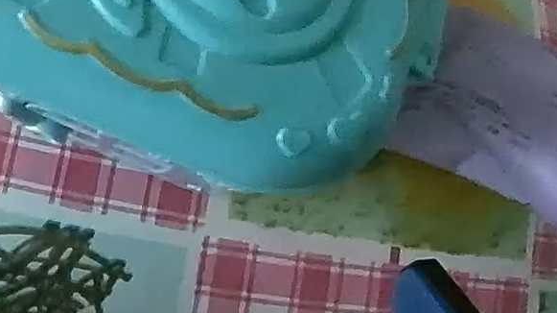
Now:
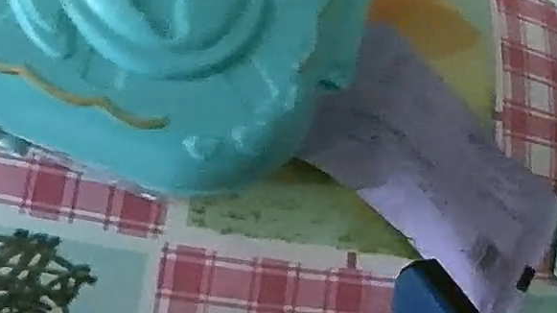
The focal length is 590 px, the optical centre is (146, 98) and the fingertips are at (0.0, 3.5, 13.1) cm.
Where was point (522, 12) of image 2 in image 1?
out of view
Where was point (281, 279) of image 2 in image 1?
[324, 275]
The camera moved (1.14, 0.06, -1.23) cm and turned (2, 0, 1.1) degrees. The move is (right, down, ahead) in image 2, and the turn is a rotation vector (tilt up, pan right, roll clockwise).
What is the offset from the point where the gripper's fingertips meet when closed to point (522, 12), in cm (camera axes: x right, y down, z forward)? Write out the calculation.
In image 1: out of view, so can't triangulate
Estimated depth ≈ 21.4 cm
Right of the camera ≈ 16.1 cm
Down from the camera ≈ -3.7 cm
Offset = (right, down, depth) - fingertips = (16.1, -3.7, 21.4) - (0.0, 3.5, 13.1) = (16.1, -7.2, 8.3) cm
Is that point where the fingertips would close? no
